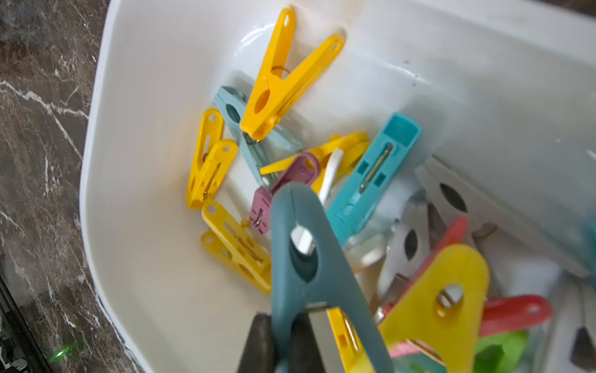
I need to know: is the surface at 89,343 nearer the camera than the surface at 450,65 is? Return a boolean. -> false
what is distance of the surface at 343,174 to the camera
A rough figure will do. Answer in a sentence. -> Relative to the camera, the surface at 343,174 sits at a depth of 127 mm.
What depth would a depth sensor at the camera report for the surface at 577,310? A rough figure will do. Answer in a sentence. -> The distance from the camera to the surface at 577,310 is 102 mm.
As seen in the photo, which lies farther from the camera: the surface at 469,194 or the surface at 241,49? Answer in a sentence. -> Between the surface at 469,194 and the surface at 241,49, the more distant from the lens is the surface at 241,49.
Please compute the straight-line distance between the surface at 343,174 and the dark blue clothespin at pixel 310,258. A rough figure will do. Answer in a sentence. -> Taking depth into account, the surface at 343,174 and the dark blue clothespin at pixel 310,258 are 46 mm apart.
